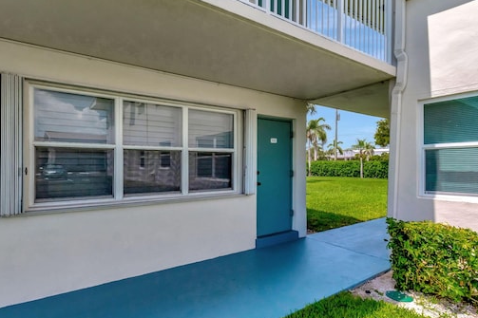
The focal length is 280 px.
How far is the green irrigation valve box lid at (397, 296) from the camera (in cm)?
313.4
